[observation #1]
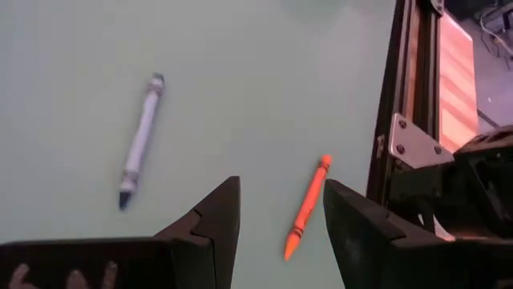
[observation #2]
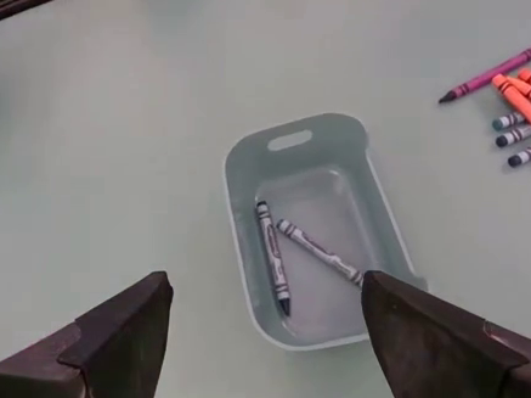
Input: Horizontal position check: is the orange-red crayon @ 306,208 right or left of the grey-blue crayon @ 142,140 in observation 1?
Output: right
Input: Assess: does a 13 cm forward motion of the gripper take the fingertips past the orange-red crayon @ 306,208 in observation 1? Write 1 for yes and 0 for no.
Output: 1
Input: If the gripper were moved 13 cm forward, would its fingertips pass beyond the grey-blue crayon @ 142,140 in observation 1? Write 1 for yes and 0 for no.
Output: 1
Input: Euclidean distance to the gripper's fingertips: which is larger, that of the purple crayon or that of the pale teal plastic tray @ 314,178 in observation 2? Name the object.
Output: the purple crayon
